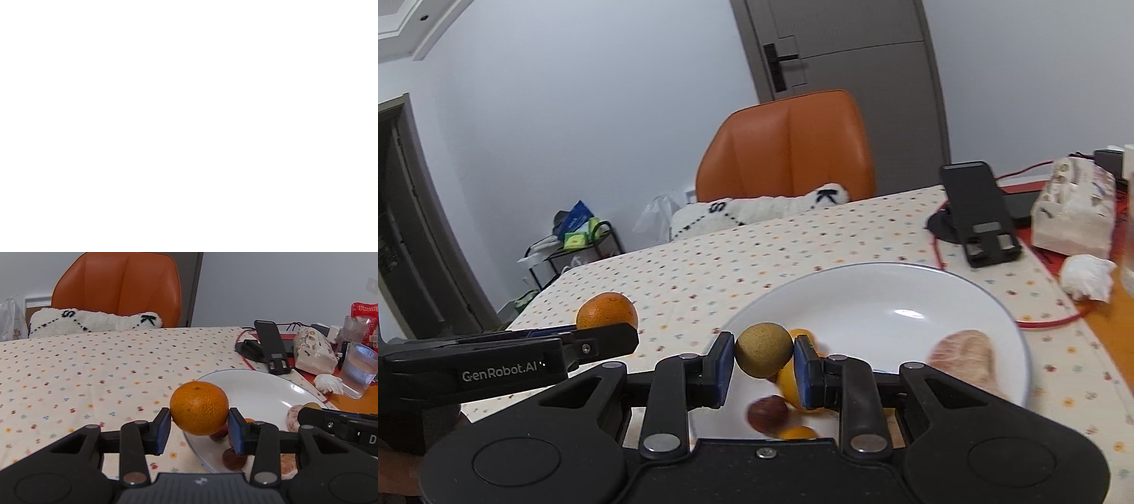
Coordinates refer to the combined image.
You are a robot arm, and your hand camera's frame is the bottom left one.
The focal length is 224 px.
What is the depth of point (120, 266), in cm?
71.8
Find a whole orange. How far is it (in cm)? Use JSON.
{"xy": [199, 412], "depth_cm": 14.0}
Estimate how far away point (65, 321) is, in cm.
60.7
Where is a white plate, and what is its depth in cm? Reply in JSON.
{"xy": [263, 387], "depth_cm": 31.8}
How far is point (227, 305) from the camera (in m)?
1.471
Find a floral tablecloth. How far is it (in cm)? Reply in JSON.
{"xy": [53, 375], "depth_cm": 29.1}
